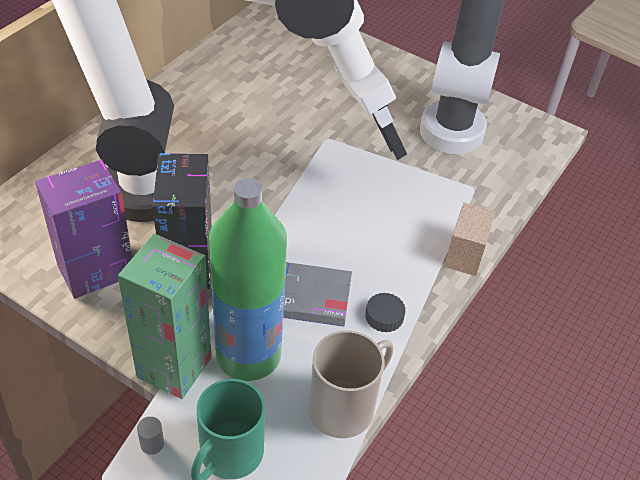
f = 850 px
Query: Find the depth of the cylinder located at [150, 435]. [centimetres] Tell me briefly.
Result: About 99.7 centimetres.
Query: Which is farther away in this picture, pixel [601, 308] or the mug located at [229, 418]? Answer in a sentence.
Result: That's pixel [601, 308].
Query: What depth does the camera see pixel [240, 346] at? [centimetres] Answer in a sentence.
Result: It's 104.4 centimetres away.
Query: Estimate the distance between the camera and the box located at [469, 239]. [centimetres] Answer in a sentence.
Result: The box located at [469, 239] sits about 119.4 centimetres away.
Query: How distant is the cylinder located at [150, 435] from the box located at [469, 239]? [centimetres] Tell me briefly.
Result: 51.1 centimetres or so.
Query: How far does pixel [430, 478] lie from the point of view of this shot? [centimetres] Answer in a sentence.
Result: It's 188.9 centimetres away.
